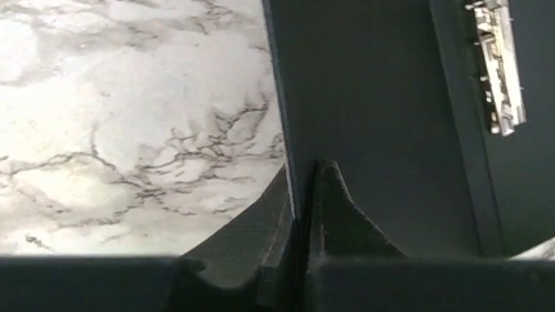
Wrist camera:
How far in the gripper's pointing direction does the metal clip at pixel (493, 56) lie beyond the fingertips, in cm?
About 15.3cm

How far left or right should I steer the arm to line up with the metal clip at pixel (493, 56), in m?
Right 0.110m

